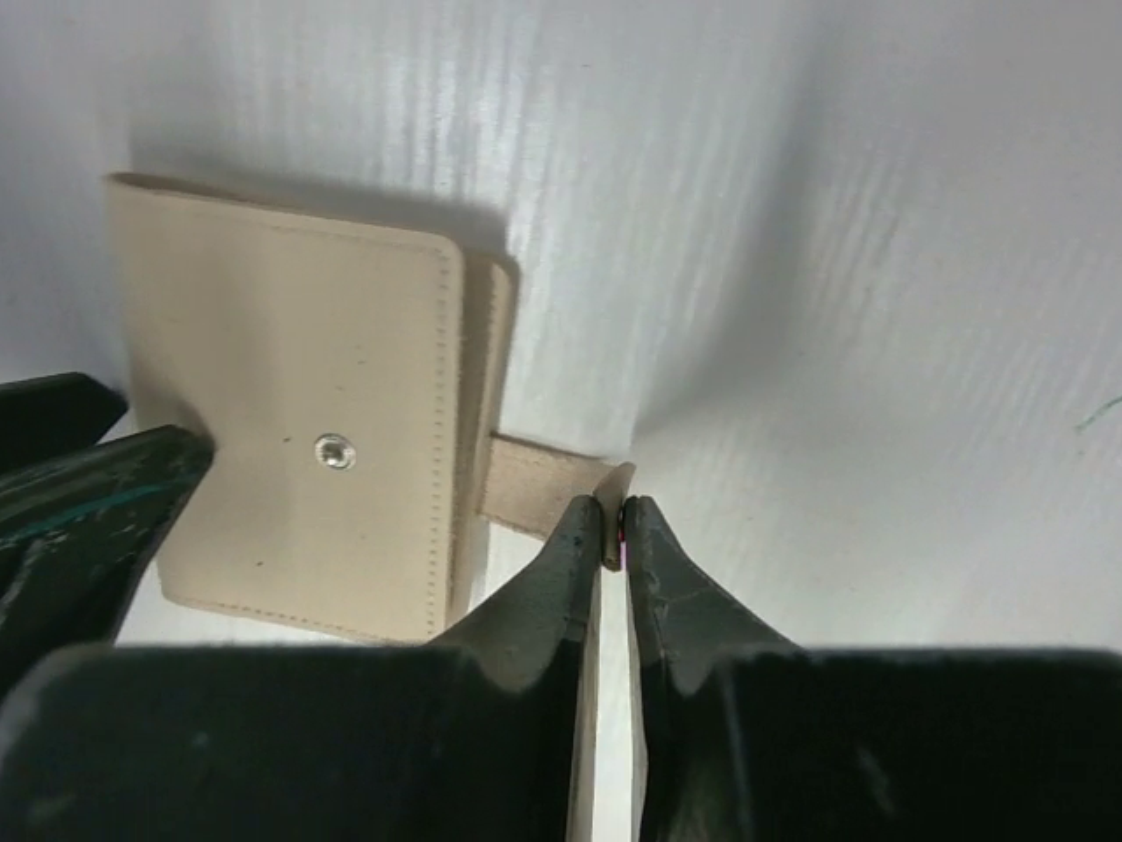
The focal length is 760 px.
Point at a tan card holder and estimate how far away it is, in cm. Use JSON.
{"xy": [316, 325], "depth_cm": 15.1}
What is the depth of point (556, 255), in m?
0.15
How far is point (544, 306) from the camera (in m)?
0.15
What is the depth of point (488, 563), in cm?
18.5
